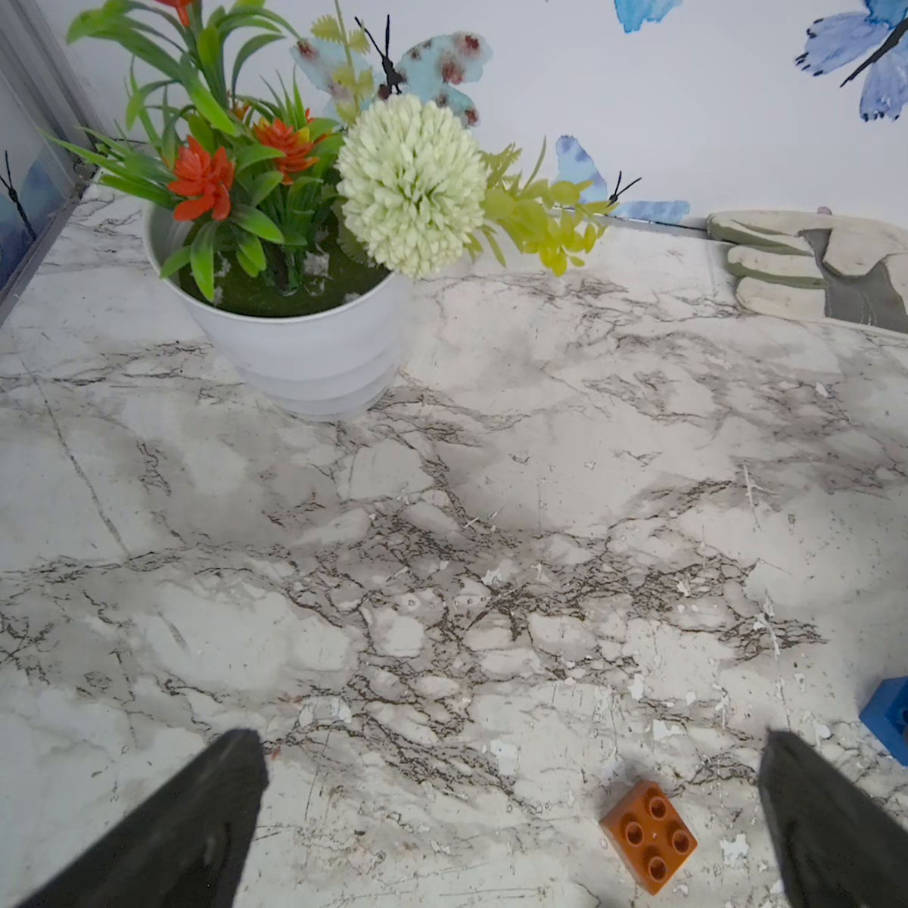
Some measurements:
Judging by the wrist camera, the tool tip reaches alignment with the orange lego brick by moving down.
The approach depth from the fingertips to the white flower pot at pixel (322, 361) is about 189 millimeters.
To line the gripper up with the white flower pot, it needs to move 91 millimeters to the left.
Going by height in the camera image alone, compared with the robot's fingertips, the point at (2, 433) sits higher.
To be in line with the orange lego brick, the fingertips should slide 68 millimeters to the right.
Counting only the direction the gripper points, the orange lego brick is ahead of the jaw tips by 81 millimeters.
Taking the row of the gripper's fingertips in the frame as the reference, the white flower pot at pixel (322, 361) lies above it.
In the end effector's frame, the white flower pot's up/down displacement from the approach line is 15 millimeters up.
